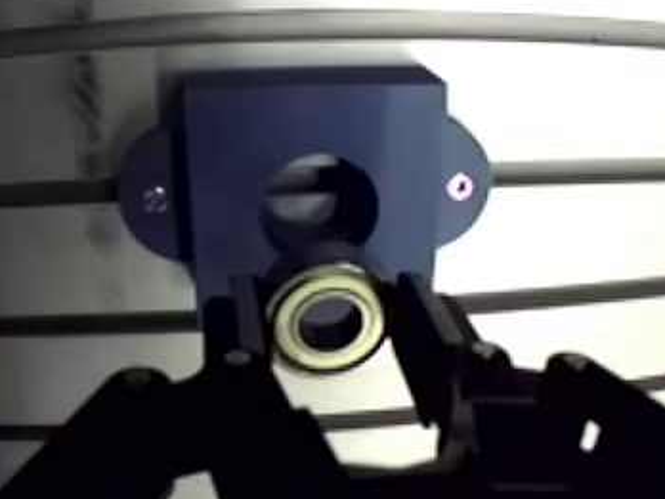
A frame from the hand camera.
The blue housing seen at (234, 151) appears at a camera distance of 0.201 m.
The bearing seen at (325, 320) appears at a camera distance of 0.184 m.
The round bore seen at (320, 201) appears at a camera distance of 0.236 m.
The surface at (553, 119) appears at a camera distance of 0.240 m.
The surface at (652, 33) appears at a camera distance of 0.239 m.
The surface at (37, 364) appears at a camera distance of 0.249 m.
